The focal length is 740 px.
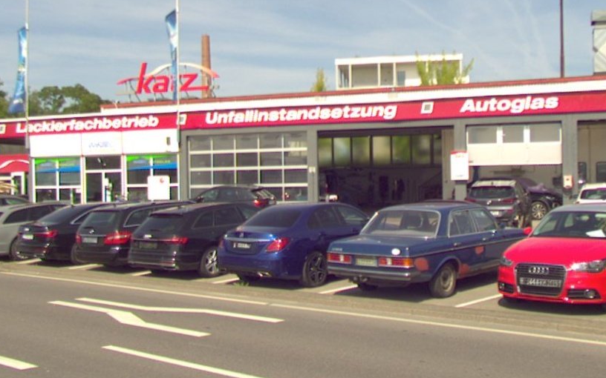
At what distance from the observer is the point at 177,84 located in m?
30.5

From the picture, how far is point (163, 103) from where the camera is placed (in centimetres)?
3743

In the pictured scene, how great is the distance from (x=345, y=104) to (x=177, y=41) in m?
7.75

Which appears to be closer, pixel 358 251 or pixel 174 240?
pixel 358 251

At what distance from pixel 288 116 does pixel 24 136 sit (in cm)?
1264

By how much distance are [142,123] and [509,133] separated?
1578cm

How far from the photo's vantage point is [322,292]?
11438 mm

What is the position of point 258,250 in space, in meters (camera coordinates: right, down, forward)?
(-0.76, 1.03, 12.72)

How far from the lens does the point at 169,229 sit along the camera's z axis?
566 inches

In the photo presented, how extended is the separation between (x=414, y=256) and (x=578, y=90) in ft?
55.9

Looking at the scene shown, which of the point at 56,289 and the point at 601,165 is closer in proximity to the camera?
the point at 56,289

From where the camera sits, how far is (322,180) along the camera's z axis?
3200 cm

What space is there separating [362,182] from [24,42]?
21.8 metres

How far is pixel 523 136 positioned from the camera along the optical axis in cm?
2638

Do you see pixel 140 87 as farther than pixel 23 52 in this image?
Yes

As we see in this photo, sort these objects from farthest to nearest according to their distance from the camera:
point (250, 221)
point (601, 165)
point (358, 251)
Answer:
1. point (601, 165)
2. point (250, 221)
3. point (358, 251)

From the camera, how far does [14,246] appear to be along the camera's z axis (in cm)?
1831

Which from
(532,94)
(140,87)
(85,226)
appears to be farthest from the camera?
(140,87)

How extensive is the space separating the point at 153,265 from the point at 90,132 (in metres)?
18.9

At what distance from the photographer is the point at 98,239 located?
51.8ft

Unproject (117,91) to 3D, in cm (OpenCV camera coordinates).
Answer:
(-966, -494, 3831)

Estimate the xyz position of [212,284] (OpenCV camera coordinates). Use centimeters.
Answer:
(-156, 159, 1276)

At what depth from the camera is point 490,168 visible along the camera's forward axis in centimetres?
3248
